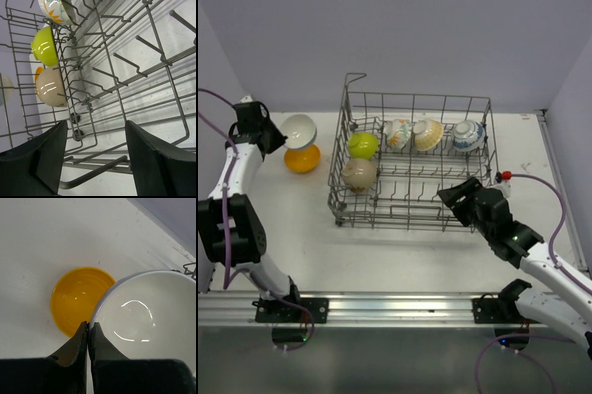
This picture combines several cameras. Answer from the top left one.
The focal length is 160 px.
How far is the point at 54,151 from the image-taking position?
0.341ft

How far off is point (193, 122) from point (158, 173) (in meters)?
0.20

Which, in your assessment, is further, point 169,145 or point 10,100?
point 10,100

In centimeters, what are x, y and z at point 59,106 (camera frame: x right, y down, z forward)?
(-9.7, 2.2, 40.9)

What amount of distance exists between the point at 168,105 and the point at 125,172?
0.515ft

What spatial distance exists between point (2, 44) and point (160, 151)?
0.46m

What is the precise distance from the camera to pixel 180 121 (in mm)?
255

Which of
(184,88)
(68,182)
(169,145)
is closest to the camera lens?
(169,145)

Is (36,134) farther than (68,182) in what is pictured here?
Yes

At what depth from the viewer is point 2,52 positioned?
0.81m

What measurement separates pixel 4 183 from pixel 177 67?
0.26 meters

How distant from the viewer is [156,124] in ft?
0.95

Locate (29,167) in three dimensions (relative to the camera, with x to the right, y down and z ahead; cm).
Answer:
(-3.0, 3.1, 6.9)

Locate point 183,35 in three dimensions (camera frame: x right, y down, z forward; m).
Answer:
(0.127, -0.093, 0.239)

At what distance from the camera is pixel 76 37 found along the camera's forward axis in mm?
435

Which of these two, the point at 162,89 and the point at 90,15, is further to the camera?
the point at 90,15

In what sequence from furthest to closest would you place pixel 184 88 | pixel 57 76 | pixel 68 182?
1. pixel 57 76
2. pixel 184 88
3. pixel 68 182

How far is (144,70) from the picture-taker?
29.6 centimetres

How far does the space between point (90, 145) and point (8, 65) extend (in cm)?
63.1

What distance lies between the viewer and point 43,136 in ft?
0.33

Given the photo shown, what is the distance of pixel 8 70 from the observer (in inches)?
31.51

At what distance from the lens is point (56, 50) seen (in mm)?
398

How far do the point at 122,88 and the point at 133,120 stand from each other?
70 mm
